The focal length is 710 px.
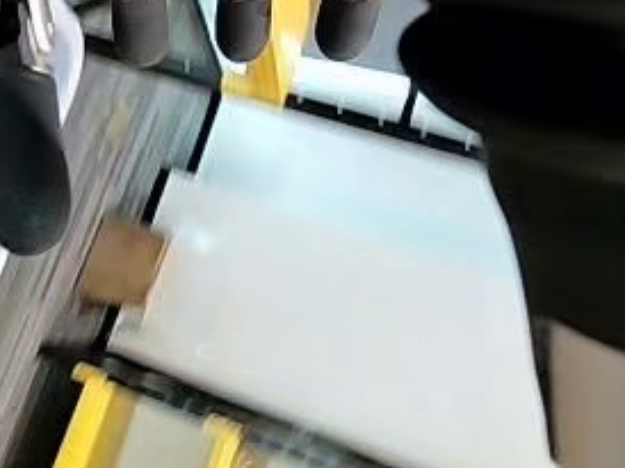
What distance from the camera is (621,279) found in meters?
0.058

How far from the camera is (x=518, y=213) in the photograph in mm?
64

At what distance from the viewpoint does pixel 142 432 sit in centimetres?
152.2

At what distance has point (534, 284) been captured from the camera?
6.6 cm

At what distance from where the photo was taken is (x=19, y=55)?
11.4 cm

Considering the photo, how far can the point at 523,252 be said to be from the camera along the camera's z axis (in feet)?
0.219

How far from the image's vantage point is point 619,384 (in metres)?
0.063

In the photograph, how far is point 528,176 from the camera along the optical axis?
6.0 cm

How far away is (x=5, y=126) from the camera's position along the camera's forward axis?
11.2 cm
